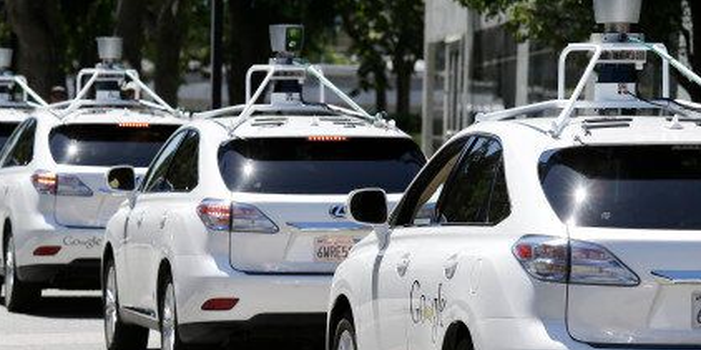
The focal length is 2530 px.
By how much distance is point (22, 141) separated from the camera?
21208 millimetres

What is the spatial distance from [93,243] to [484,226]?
10356 mm

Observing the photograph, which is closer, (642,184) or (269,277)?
(642,184)

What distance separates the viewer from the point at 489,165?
1002 centimetres

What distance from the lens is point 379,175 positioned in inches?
594

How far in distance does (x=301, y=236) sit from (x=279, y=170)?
55cm

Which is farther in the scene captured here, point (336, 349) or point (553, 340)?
point (336, 349)

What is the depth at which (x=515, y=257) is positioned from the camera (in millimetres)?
9171

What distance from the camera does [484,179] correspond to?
32.8 feet

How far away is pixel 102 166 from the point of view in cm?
1985

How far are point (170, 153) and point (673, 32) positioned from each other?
10.5 m

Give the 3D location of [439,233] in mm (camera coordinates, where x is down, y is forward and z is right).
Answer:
(235, 10237, 360)

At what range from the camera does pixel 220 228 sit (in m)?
14.6

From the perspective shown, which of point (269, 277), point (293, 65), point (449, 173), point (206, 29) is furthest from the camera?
point (206, 29)

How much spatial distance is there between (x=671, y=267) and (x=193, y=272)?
5998 mm

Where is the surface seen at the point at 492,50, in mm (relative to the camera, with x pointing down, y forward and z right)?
(-2220, 45066, 2531)

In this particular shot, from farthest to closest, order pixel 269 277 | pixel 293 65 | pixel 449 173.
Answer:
pixel 293 65
pixel 269 277
pixel 449 173

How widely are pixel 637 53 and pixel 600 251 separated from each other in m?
2.66

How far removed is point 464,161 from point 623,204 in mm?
1317

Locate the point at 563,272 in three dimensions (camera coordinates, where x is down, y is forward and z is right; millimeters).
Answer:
(351, 9043, 764)

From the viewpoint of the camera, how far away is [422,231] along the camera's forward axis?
10495mm

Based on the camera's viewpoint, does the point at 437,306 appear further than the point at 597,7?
No

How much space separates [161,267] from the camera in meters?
15.3
